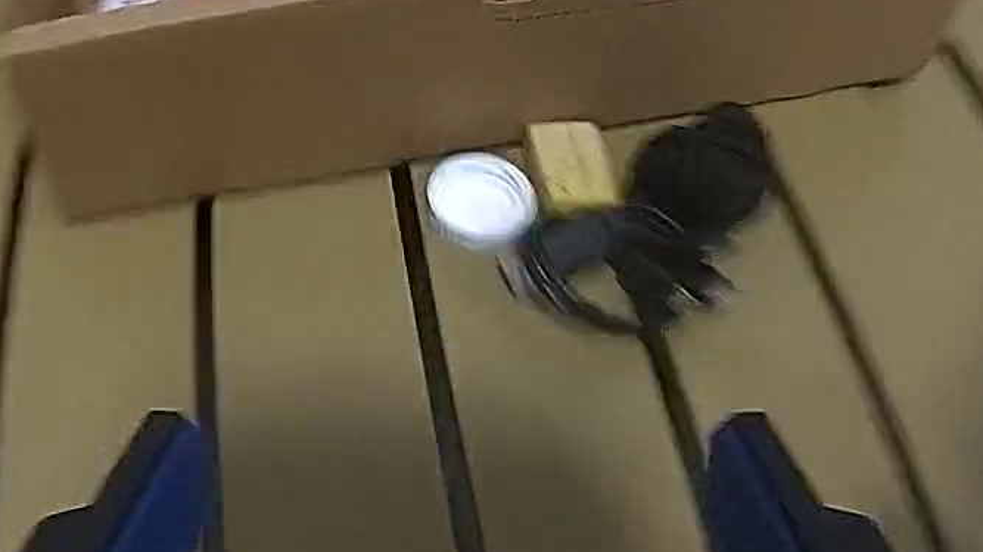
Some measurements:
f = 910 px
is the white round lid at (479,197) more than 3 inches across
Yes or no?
No.
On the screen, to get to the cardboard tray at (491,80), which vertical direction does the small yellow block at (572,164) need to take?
up
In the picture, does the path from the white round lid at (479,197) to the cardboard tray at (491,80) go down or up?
up
